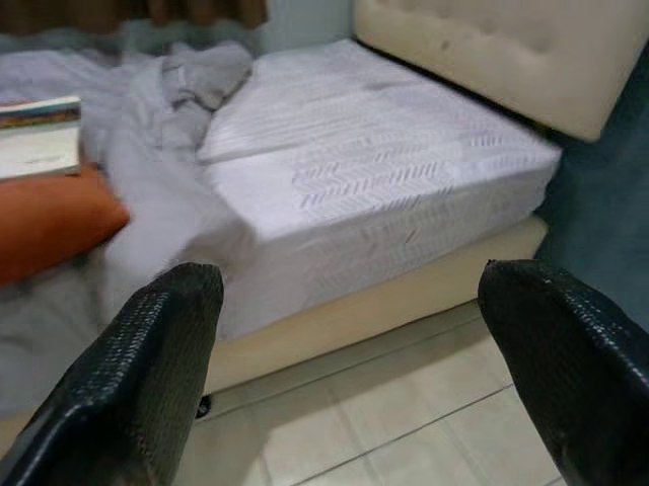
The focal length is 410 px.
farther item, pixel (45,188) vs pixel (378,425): pixel (378,425)
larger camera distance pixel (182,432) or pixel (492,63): pixel (492,63)
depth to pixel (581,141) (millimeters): 939
